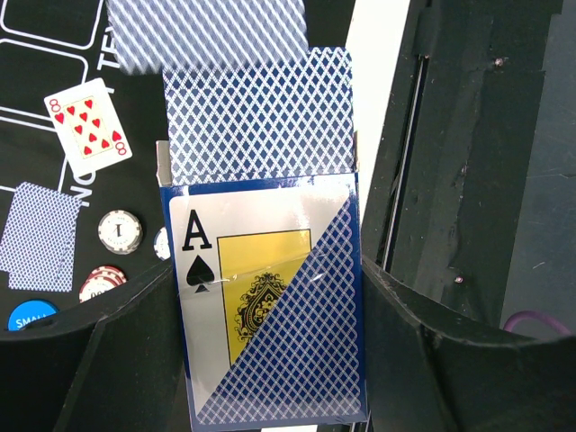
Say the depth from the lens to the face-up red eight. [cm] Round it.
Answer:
36 cm
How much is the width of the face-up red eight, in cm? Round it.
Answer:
6 cm
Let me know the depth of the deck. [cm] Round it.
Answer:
12 cm
